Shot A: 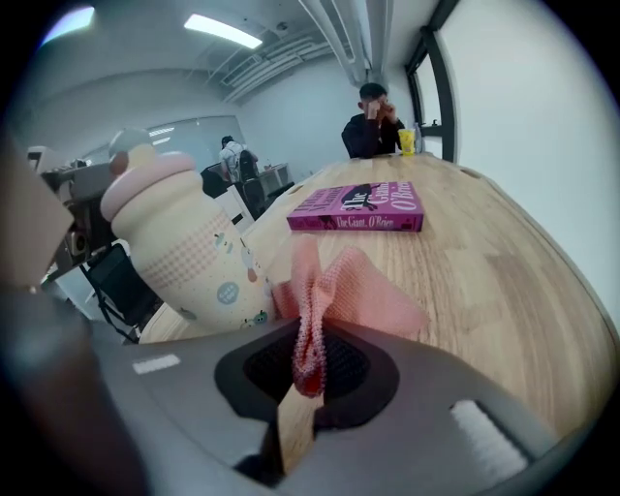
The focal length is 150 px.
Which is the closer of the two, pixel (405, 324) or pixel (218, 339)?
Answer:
pixel (218, 339)
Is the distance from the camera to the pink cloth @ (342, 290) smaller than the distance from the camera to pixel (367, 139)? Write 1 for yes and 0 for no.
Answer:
1
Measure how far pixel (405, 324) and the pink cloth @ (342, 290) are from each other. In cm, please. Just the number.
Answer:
7.5
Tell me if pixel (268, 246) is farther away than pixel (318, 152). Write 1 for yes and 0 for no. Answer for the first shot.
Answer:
0
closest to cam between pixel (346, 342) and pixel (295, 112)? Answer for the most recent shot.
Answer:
pixel (346, 342)
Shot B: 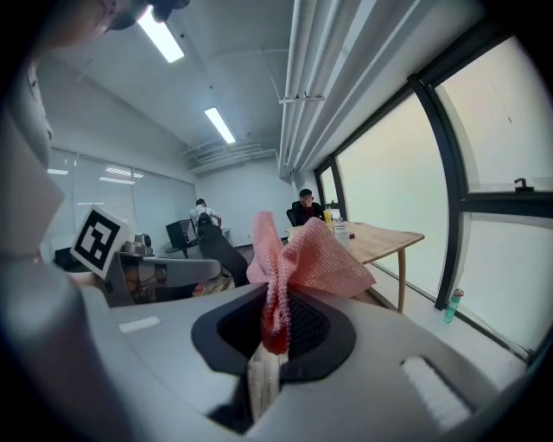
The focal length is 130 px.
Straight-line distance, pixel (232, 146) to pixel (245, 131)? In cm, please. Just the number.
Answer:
59.9
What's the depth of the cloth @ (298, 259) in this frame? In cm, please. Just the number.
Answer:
10.7
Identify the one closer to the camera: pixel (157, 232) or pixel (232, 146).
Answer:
pixel (157, 232)
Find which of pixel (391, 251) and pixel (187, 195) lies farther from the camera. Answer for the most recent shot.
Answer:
pixel (187, 195)
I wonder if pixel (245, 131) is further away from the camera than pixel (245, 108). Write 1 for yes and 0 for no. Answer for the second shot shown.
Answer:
1
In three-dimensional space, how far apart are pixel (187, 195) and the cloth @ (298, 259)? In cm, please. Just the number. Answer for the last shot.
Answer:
413.8
